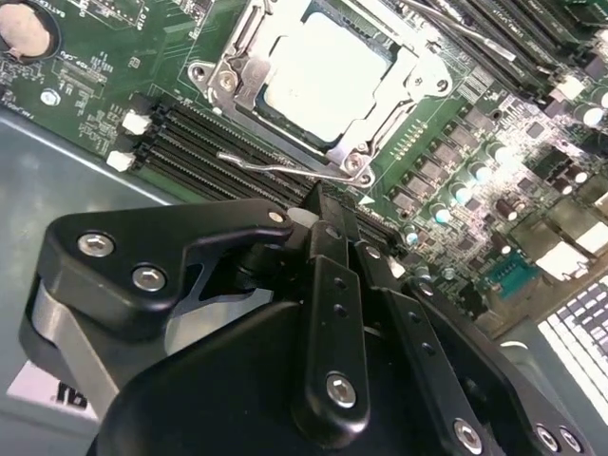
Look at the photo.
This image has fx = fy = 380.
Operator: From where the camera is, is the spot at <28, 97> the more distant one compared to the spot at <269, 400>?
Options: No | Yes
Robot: Yes
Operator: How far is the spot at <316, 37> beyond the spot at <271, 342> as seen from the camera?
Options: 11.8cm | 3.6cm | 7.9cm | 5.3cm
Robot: 7.9cm
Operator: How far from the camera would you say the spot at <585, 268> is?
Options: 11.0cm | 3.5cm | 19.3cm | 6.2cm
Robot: 19.3cm
